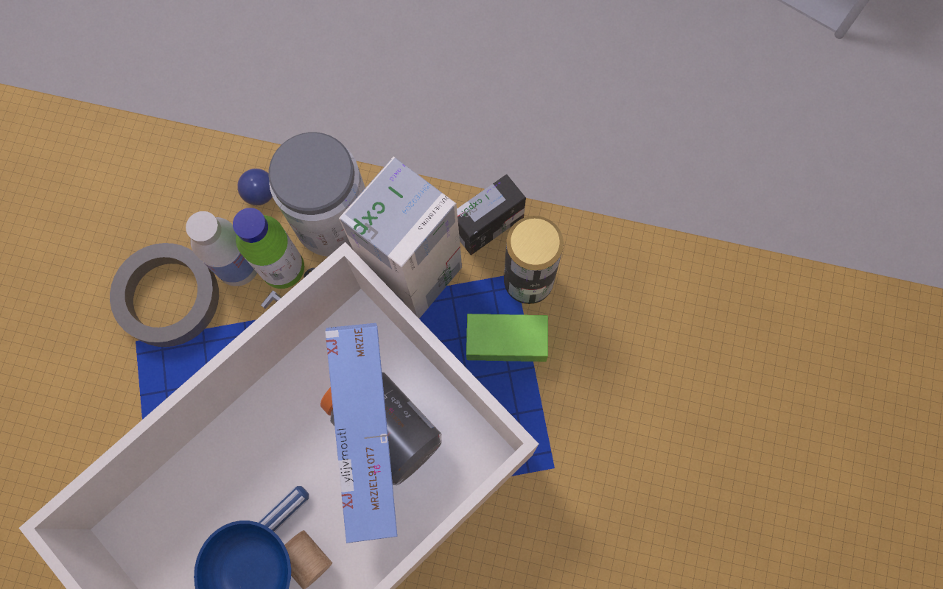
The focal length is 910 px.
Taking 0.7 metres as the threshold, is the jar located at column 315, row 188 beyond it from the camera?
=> Yes
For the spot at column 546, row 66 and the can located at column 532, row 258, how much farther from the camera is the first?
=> Approximately 1.140 metres.
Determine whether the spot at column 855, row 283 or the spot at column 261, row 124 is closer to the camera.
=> It's the spot at column 855, row 283.
